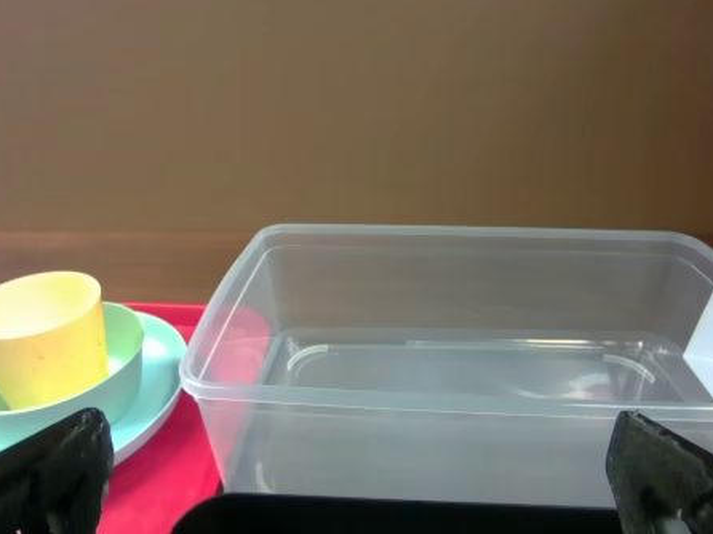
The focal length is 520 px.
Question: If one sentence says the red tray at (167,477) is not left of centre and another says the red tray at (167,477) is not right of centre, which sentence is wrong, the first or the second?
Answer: The first.

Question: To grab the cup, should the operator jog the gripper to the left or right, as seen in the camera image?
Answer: Left.

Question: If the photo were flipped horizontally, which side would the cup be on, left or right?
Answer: Right.

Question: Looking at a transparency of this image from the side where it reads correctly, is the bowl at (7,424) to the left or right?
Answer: Left.

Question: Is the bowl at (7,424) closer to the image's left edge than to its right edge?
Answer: Yes.

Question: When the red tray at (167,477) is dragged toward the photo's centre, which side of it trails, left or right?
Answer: Left.

